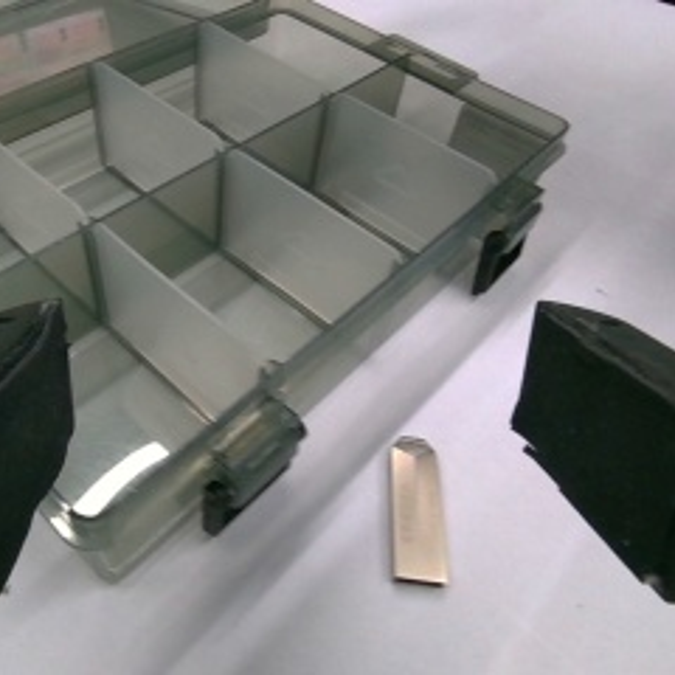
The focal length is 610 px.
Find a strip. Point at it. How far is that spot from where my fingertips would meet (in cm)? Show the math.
Where the fingertips would meet: at (313, 348), depth ≈ 11.2 cm
Strip: at (420, 513), depth ≈ 15.4 cm
Forward = object depth - fingertip depth = 15.4 - 11.2 = 4.2 cm
Right of the fingertips ≈ 3.1 cm
Down from the fingertips ≈ 4.2 cm
Distance = sqrt(forward^2 + right^2 + down^2) = sqrt(4.2^2 + 3.1^2 + 4.2^2) = 6.7 cm
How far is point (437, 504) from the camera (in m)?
0.156
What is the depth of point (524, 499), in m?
0.163
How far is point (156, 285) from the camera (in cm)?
14.6
